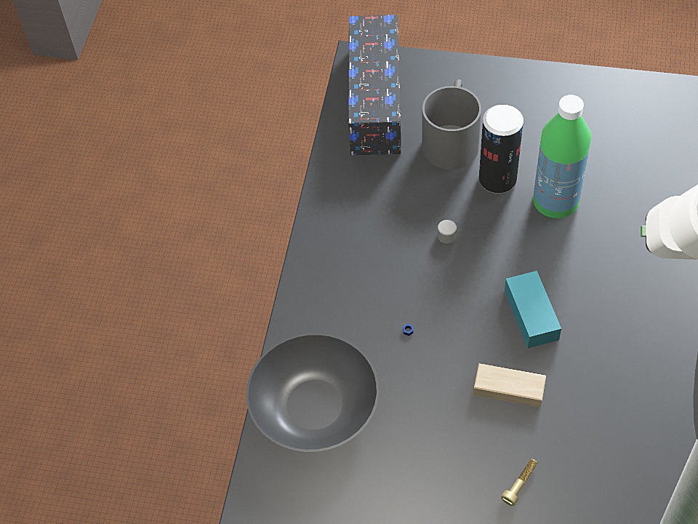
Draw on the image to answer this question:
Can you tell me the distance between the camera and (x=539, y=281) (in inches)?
62.37

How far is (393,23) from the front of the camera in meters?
1.792

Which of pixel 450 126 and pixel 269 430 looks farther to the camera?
pixel 450 126

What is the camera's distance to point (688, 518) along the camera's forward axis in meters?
0.888

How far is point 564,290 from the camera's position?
161.0 cm

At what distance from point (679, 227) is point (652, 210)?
6.3 centimetres

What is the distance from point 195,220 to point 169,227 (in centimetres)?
5.9

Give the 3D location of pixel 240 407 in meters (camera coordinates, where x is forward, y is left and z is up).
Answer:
(2.516, 0.224, -0.299)

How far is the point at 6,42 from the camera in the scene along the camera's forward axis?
312.4 cm

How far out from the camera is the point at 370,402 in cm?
150.0

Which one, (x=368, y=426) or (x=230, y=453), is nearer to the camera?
(x=368, y=426)

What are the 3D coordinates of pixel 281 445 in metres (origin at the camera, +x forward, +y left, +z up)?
(1.460, 0.081, -0.219)

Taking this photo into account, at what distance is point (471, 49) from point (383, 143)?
4.530 ft

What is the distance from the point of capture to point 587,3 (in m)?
3.107

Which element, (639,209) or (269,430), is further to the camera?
(639,209)

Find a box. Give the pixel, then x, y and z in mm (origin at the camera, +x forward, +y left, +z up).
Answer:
(374, 85), at (1727, -36, 250)

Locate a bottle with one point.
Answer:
(562,160)

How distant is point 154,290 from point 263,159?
42.4 centimetres

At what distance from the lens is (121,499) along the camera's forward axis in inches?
95.06
